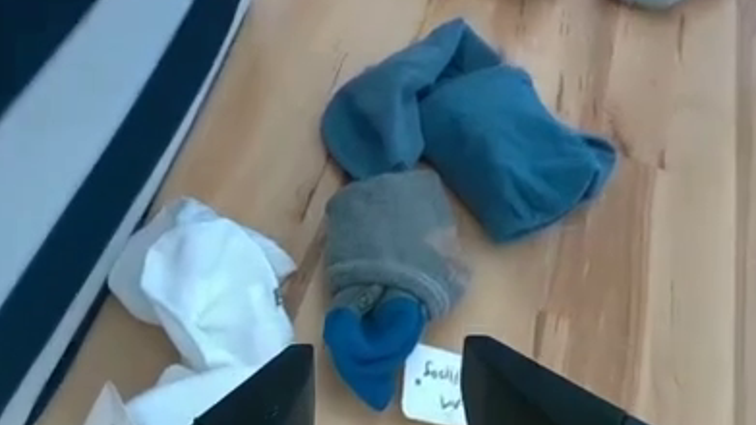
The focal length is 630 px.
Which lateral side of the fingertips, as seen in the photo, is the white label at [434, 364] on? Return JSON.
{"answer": "right"}
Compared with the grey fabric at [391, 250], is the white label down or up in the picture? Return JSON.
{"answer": "down"}
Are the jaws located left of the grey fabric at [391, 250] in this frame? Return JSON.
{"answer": true}
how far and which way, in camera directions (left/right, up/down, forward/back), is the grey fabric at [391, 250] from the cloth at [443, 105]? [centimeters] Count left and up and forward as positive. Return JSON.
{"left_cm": 3.5, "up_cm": -8.5, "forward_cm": -5.3}
